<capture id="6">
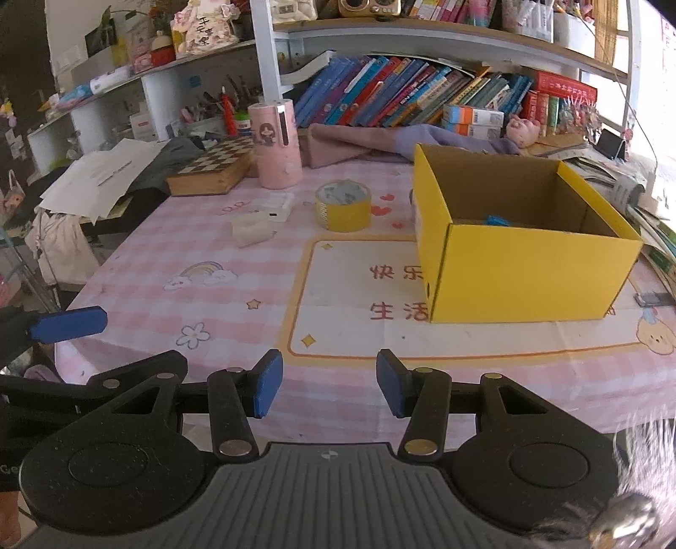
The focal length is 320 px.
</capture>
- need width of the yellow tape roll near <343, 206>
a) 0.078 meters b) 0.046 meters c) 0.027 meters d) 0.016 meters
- a
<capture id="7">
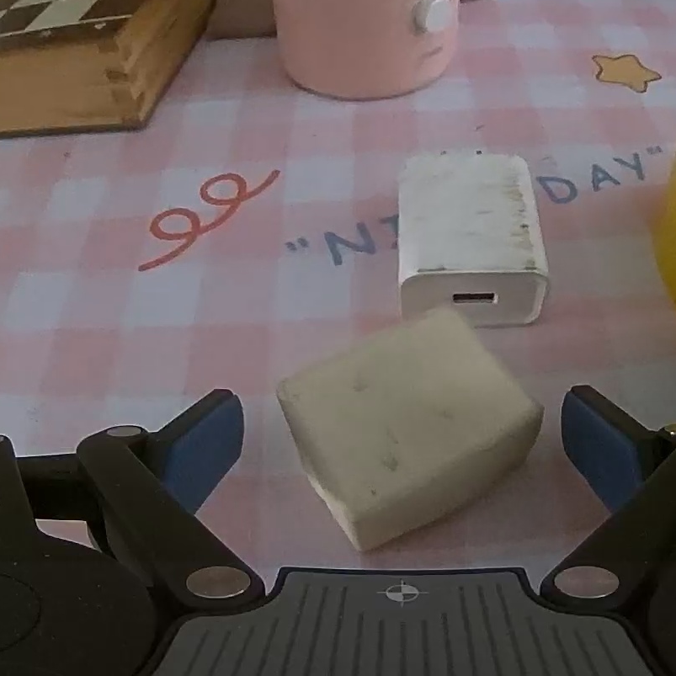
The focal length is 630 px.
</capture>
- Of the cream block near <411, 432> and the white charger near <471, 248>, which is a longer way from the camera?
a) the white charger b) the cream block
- a
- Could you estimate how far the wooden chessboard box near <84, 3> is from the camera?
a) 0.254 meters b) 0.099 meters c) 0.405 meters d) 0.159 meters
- a
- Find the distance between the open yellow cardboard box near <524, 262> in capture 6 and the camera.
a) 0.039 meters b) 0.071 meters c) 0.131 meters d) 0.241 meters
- d
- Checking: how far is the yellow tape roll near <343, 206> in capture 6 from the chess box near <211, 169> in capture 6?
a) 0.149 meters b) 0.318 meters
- b
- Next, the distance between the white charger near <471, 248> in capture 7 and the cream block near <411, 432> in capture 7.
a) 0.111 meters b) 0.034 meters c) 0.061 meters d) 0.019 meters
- c
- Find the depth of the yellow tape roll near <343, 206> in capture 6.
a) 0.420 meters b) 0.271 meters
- a
